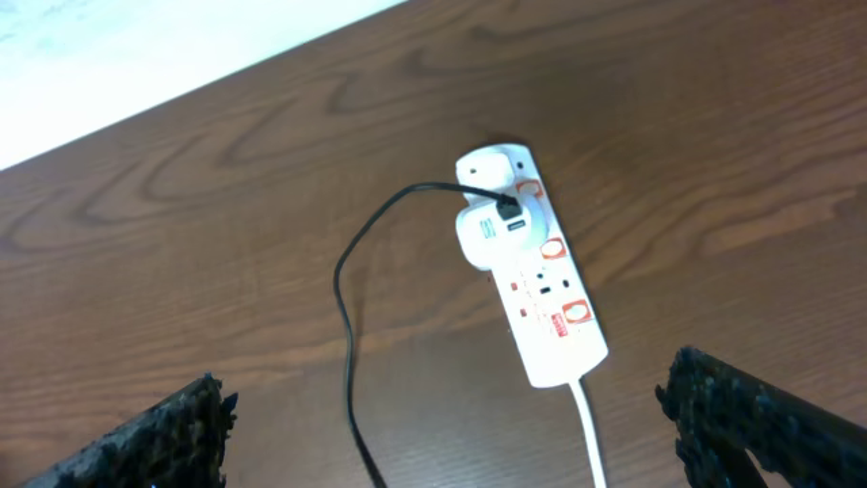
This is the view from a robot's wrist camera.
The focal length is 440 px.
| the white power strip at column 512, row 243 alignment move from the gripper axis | 0.062m right, 0.069m down |
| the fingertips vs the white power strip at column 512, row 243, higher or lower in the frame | lower |
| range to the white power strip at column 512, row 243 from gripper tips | 0.252m |
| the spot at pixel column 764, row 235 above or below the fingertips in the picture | above |
